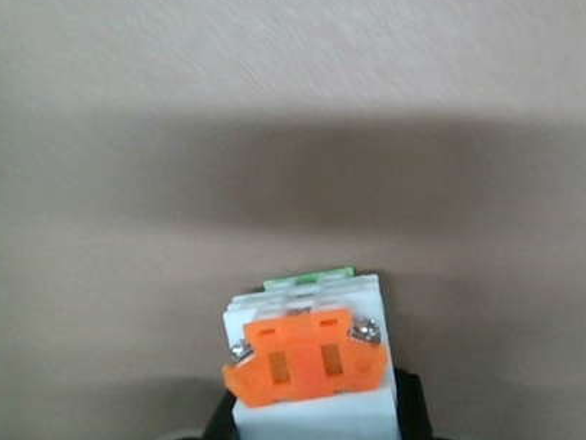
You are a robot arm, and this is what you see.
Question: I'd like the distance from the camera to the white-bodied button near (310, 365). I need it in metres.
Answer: 0.121m

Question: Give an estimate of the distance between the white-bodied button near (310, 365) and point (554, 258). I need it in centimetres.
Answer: 7.1cm

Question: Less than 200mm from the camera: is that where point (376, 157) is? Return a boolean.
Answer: true

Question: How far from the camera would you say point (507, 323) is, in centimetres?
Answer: 14.7cm

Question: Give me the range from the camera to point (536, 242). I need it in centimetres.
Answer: 14.1cm

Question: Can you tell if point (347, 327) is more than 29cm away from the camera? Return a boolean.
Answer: false

